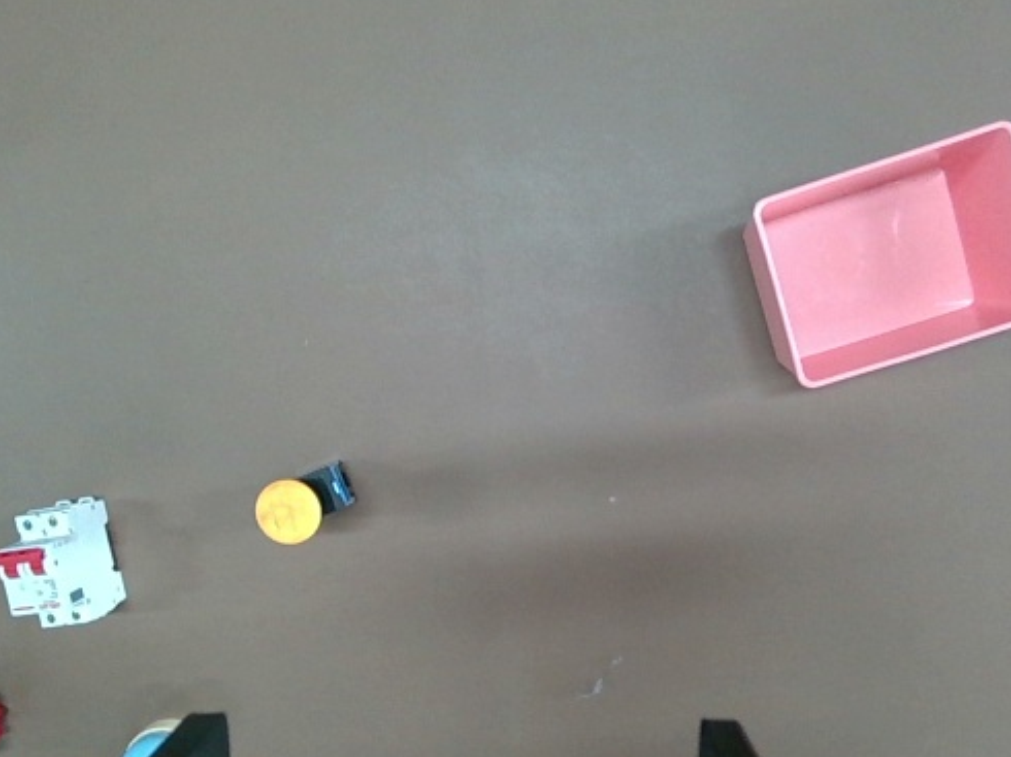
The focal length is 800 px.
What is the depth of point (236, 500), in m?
0.552
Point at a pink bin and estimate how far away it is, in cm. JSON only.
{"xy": [902, 258], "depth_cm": 50.2}
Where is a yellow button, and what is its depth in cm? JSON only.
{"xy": [287, 508], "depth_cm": 47.0}
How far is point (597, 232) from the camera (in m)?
0.511
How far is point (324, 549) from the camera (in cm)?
55.4
